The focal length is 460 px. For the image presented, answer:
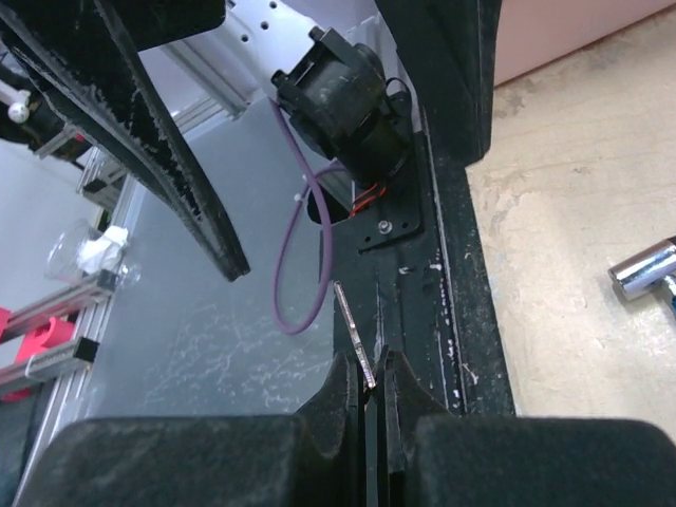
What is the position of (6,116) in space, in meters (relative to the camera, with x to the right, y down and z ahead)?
(-0.980, -0.406, 1.452)

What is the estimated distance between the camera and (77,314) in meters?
0.740

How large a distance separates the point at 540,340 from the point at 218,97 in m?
0.610

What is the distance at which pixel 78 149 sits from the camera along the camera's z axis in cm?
152.5

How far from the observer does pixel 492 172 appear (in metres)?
0.404

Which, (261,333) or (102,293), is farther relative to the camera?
(102,293)

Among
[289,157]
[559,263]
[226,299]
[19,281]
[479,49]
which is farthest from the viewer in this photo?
[19,281]

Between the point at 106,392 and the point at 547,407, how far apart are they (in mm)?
528

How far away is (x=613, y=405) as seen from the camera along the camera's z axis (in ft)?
0.876

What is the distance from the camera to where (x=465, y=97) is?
0.148 m

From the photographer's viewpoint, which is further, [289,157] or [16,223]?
[16,223]

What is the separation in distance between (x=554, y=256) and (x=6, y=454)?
814mm

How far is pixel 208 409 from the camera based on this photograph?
1.535 ft

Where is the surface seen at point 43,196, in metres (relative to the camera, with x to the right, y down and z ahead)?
(-1.406, -0.271, 2.327)

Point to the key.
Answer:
(352, 322)

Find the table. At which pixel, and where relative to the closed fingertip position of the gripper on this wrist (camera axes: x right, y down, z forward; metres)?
(579, 157), offset (0.186, -0.107, 0.212)

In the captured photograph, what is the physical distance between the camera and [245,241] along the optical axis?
1.871 feet

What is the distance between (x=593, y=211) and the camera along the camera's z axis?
33.2cm

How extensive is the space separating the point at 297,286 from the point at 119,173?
807 mm
